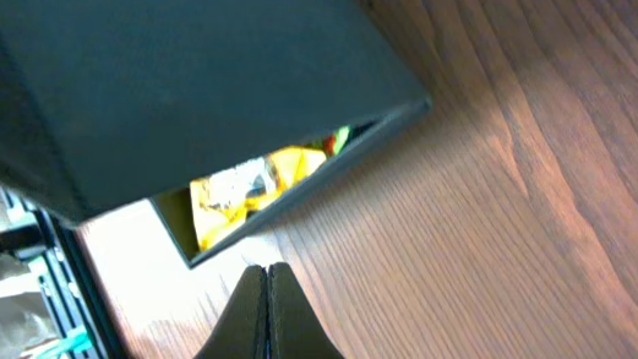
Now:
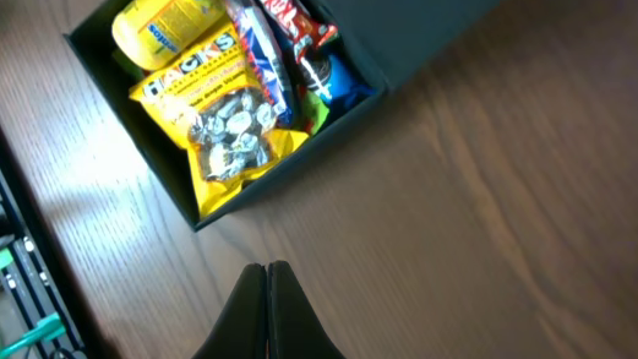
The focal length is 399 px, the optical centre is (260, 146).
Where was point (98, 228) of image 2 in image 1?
[122, 242]
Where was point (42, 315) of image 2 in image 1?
[73, 326]
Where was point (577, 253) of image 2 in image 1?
out of view
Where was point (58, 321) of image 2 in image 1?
[85, 335]
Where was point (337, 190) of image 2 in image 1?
[375, 218]
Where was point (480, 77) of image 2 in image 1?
[582, 70]
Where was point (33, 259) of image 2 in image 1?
[64, 269]
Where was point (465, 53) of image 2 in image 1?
[559, 36]
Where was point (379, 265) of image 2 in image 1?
[428, 315]
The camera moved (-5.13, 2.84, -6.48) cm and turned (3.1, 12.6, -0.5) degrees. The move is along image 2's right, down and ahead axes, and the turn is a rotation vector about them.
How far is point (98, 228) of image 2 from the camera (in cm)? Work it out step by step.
In image 1: (122, 242)
Lens distortion: small
With the camera's turn undone = (122, 242) rotated by (-3.1, -12.6, 0.5) degrees = (9, 276)
Disparity in x = 9 - 98 = -89 px
Pixels from centre = 9 - 260 = -251 px
Depth = (focal length * move right - pixels from centre * move ahead) / disparity = (399 * (-5.13) - (-251) * (-6.48)) / (-89) = (-2046.87 - 1626.48) / (-89) = -3673.35 / (-89) = 41.3 cm
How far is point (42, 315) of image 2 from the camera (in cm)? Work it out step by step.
In image 1: (73, 326)
Lens distortion: small
With the camera's turn undone = (73, 326) rotated by (-3.1, -12.6, 0.5) degrees = (-59, 380)
Disparity in x = -59 - 42 = -101 px
Pixels from centre = -59 - 260 = -319 px
Depth = (focal length * move right - pixels from centre * move ahead) / disparity = (399 * (-5.13) - (-319) * (-6.48)) / (-101) = (-2046.87 - 2067.12) / (-101) = -4113.99 / (-101) = 40.7 cm
